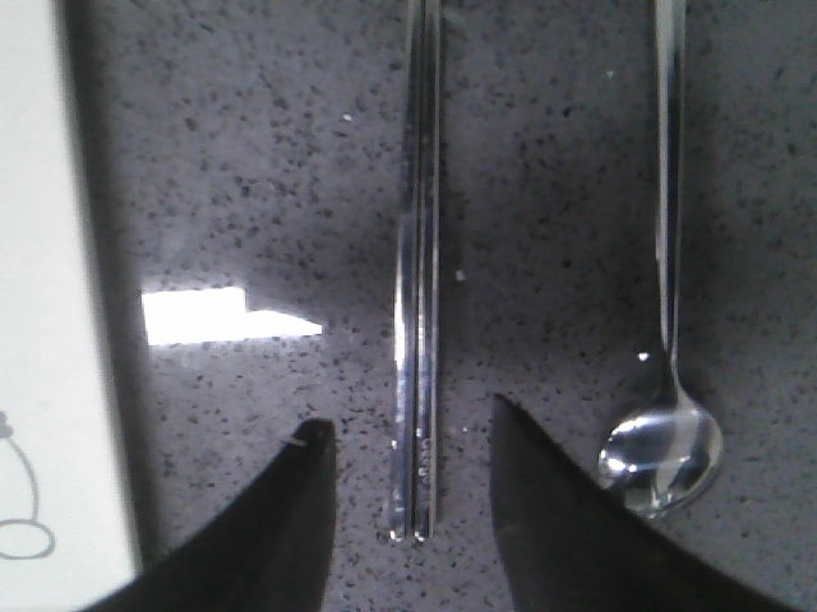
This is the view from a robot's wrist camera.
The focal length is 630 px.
(1) Say whether the shiny metal handle at pixel <668, 168> is less than 0.05 metres from the pincer tips. Reply YES or NO.
Solution: NO
(2) State the distance between the gripper fingertips and the spoon at pixel <661, 453>. Answer in metres. Number only.
Solution: 0.104
